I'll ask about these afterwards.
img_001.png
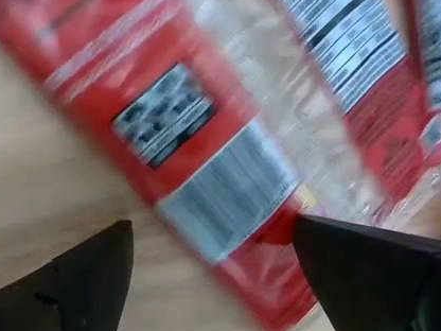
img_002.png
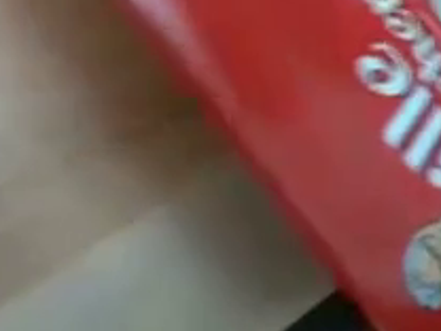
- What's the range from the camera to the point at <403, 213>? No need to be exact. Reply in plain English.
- In this image, the depth of the point at <403, 213> is roughly 9 centimeters.
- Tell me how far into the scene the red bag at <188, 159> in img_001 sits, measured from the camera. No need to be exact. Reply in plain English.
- The red bag at <188, 159> in img_001 lies at roughly 9 centimeters from the camera.
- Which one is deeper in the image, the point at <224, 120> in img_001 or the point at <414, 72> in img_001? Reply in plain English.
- Out of the point at <414, 72> in img_001 and the point at <224, 120> in img_001, the one further from the camera is the point at <414, 72> in img_001.
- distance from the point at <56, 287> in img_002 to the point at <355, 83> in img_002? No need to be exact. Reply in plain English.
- The segment joining the point at <56, 287> in img_002 and the point at <355, 83> in img_002 has a length of 4 centimeters.
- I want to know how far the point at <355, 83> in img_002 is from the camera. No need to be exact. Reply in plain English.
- From the lens, the point at <355, 83> in img_002 is about 9 centimeters away.
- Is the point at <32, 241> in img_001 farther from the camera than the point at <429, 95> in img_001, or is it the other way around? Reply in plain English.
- Of the two, the point at <32, 241> in img_001 and the point at <429, 95> in img_001, the farther is the point at <429, 95> in img_001.
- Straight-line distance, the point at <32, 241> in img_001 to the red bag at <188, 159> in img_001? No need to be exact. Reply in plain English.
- Measured point to point, the point at <32, 241> in img_001 and the red bag at <188, 159> in img_001 are 5 centimeters apart.
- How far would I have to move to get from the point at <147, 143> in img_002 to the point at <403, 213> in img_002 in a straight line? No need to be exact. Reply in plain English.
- The distance of the point at <147, 143> in img_002 from the point at <403, 213> in img_002 is about 3 centimeters.
